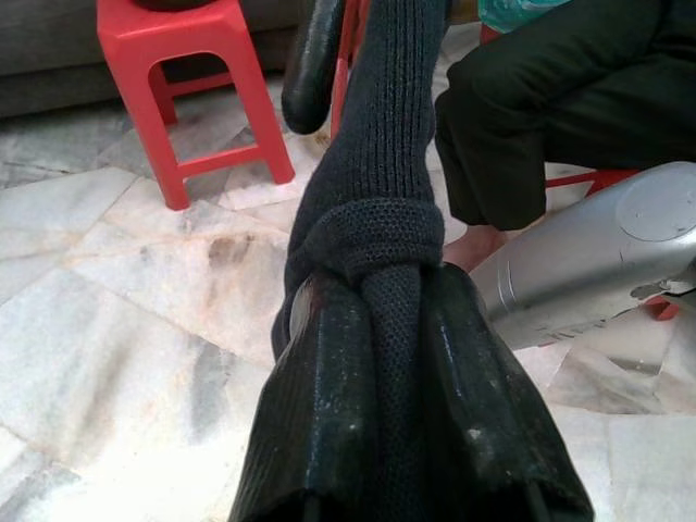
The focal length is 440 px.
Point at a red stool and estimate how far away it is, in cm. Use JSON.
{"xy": [138, 38], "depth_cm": 84.8}
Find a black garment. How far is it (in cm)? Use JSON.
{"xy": [588, 86], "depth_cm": 54.8}
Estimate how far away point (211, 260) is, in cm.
103.8
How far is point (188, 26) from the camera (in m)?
0.856
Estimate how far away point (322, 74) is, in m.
0.132
